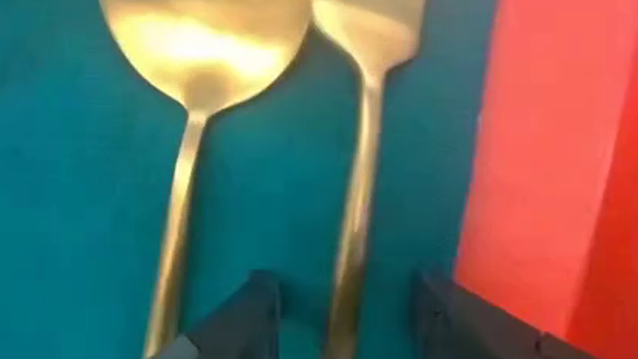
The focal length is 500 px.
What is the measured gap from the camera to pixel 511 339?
7.3cm

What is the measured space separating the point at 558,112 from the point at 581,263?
36 millimetres

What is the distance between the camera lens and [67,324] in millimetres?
117

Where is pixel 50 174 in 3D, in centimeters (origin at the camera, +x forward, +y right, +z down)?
(11.9, -6.4, -0.1)

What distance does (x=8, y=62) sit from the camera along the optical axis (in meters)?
0.12

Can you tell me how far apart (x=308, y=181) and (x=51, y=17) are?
0.07m

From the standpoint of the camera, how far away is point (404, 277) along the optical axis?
0.374ft

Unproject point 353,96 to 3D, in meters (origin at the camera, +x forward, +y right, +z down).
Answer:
(0.115, 0.008, -0.018)

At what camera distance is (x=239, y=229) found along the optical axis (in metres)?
0.12

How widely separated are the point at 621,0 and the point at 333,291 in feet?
0.31

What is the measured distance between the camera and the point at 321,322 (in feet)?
0.37

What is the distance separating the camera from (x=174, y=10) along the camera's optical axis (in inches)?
4.58

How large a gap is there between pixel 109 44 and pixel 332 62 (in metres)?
0.05

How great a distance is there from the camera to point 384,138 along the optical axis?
11.5 centimetres

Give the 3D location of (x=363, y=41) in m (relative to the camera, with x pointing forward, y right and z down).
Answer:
(0.115, 0.010, -0.031)

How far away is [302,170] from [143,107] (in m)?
0.04

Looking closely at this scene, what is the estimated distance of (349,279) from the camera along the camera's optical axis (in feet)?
0.37
